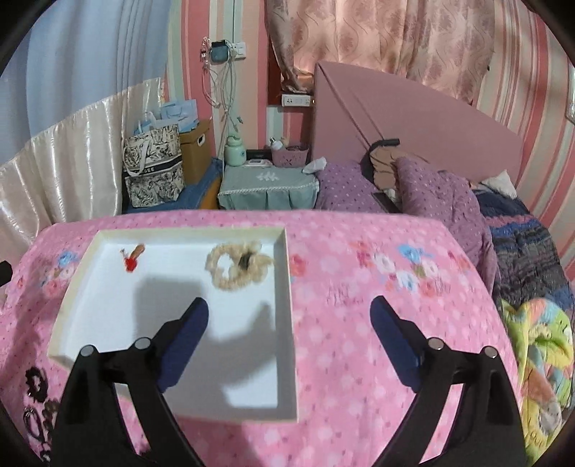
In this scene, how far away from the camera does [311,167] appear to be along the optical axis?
1.048 metres

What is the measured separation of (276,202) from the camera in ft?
3.291

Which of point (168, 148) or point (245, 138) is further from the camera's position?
point (245, 138)

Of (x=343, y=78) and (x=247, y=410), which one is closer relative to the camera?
(x=247, y=410)

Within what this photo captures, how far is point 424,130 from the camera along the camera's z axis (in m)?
0.978

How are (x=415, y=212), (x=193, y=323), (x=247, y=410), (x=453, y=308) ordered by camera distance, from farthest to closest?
(x=415, y=212) → (x=453, y=308) → (x=247, y=410) → (x=193, y=323)

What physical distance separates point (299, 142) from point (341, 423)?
1220 mm

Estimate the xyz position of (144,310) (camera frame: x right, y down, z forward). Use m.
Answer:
(-0.187, 0.097, 0.233)

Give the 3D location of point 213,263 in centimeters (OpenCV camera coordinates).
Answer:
(-10.4, 3.8, 29.4)

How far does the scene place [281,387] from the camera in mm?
185

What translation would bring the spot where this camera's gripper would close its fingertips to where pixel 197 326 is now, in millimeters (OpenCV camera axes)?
(-44, 6, -38)

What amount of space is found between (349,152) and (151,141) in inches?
36.15

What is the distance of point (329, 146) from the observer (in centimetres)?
102.8

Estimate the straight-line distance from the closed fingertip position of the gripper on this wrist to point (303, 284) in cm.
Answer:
14.9

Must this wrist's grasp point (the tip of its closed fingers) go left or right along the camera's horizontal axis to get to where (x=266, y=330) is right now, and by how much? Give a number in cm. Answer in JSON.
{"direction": "left", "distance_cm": 2.6}

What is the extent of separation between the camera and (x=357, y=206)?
842mm

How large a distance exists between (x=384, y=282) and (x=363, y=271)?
0.107 feet

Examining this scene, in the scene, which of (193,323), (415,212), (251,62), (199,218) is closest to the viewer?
(193,323)

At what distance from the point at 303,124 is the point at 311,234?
964mm

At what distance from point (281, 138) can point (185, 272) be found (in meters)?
1.005

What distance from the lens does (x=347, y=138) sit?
100.4 cm

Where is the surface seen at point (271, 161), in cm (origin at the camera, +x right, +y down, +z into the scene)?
(-9.4, -40.8, 116.5)

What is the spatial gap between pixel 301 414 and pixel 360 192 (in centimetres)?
86.9

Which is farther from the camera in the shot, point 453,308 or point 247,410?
point 453,308

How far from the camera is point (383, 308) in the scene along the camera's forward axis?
0.091 metres

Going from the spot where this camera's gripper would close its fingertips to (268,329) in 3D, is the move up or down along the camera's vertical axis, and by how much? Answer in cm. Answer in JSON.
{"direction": "down", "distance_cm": 6.9}

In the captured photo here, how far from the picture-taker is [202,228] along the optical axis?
29.5 cm
